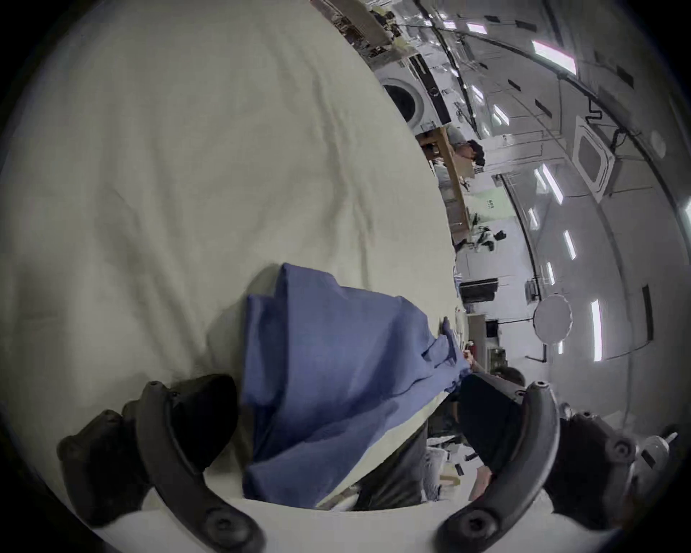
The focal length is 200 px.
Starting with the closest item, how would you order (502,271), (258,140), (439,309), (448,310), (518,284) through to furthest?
1. (258,140)
2. (439,309)
3. (448,310)
4. (502,271)
5. (518,284)

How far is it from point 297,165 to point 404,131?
73.7 cm

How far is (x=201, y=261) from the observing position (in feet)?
0.26

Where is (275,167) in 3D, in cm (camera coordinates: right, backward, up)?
(-4.7, -11.9, 7.3)

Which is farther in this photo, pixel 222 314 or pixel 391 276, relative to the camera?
pixel 391 276

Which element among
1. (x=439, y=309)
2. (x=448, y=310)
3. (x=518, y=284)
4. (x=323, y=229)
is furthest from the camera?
(x=518, y=284)

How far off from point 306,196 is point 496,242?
5.08 m

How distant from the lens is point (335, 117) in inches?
7.70

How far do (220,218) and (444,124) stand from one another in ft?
5.49

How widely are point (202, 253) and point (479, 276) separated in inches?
211.15

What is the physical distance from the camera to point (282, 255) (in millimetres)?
119

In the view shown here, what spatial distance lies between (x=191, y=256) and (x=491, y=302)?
929.4cm

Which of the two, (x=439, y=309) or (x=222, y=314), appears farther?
(x=439, y=309)

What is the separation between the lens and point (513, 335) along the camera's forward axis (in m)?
6.10

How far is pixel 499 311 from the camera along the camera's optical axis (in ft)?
21.94

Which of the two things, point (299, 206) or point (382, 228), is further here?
point (382, 228)

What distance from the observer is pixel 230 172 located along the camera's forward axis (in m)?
0.09

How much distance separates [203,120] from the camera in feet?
0.24

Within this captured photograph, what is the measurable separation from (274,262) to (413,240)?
312 mm

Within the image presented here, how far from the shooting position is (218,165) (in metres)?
0.09

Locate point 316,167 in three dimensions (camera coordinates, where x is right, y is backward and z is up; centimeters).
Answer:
(-2.5, -15.3, 9.0)

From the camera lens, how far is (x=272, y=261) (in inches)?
4.46

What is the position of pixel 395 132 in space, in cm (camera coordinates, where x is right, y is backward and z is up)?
(14.0, -47.5, 40.6)
